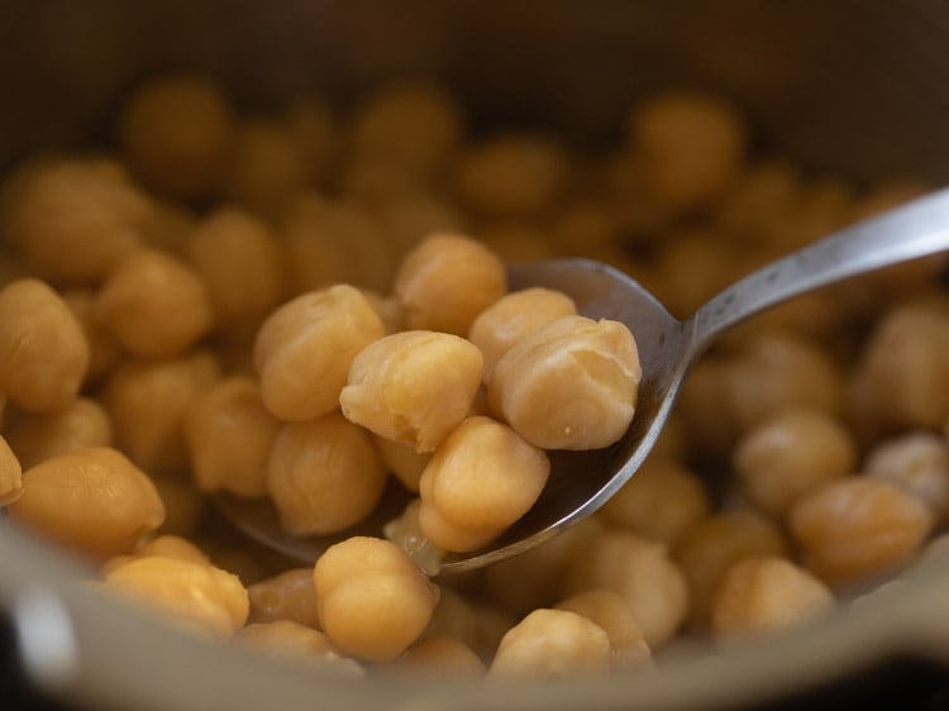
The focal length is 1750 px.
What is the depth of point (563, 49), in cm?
21.0
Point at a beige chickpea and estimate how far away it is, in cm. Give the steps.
Position in the image: (89, 501)
Edges: (23, 494), (163, 511)
Span in pixels = sqrt((163 - 23)^2 + (511 - 494)^2) = 141 px
Actual span ≈ 1.3 cm
Distance = focal length * actual span / span in pixels = 1750 * 1.3 / 141 = 16.1 cm
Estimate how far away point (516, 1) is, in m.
0.21
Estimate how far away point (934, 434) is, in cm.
18.9
